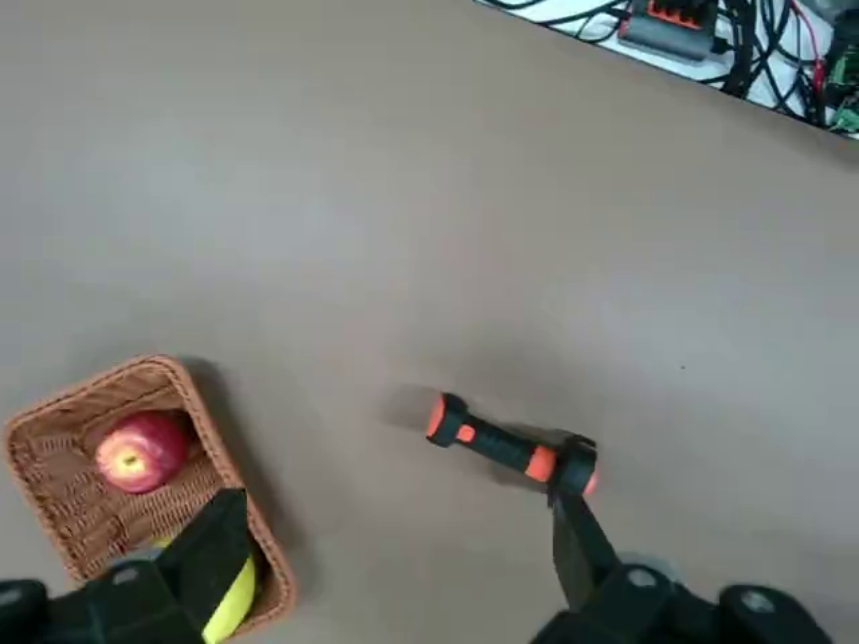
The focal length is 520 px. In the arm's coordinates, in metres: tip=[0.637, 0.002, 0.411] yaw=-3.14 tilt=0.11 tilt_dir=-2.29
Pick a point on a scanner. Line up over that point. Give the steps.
Scanner: at (513, 450)
Going straight down, the gripper lands at: (403, 359)
Offset right in the picture ~ 0.105 m
Offset up in the picture ~ -0.083 m
Picture right, in the arm's axes = (cos(yaw), sin(yaw)) = (cos(-3.14), sin(-3.14)) = (-1.000, -0.002)
Picture up, in the arm's axes = (-sin(yaw), cos(yaw)) = (0.002, -1.000)
Move = offset right * picture right + offset up * picture up = 0.105 * (-1.000, -0.002) + (-0.083) * (0.002, -1.000) = (-0.105, 0.083) m
Goal = tip + move = (0.637, 0.002) + (-0.105, 0.083) = (0.532, 0.085) m
Length of the move = sqrt((-0.105)**2 + 0.083**2) = 0.134 m
Lined up before moving (within 0.02 m)? 0.134 >= 0.02, so no
